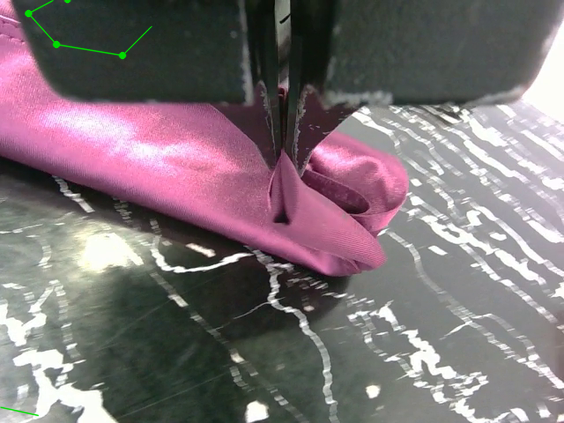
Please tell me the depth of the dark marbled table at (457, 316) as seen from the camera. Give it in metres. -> 0.177 metres.
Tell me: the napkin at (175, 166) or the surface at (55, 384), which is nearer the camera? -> The surface at (55, 384).
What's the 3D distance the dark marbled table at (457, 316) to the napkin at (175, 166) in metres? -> 0.161 metres.
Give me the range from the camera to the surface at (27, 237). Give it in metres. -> 0.124 metres.
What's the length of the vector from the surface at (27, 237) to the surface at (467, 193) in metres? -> 0.276 metres.
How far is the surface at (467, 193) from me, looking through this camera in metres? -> 0.264 metres.
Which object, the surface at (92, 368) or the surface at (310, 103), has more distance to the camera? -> The surface at (92, 368).
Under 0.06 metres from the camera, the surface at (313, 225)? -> No.
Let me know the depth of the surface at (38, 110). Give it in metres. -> 0.151 metres.
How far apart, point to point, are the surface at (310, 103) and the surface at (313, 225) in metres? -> 0.074 metres.
